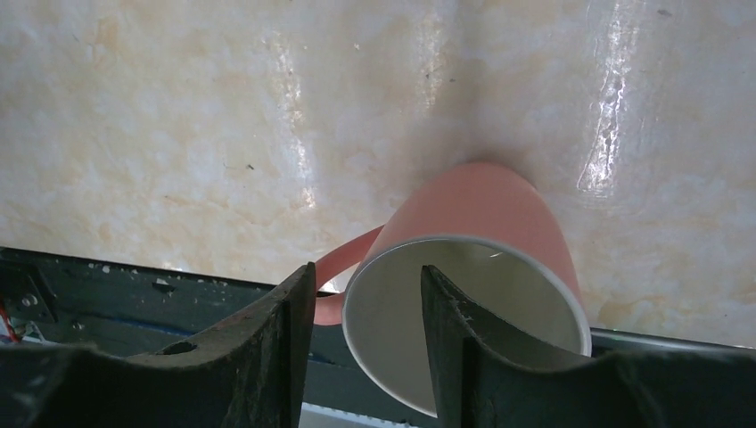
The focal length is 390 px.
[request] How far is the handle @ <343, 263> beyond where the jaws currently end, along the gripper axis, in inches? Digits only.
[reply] 0.7
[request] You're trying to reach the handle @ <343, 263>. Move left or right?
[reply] left
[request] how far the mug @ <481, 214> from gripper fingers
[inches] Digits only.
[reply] 1.9
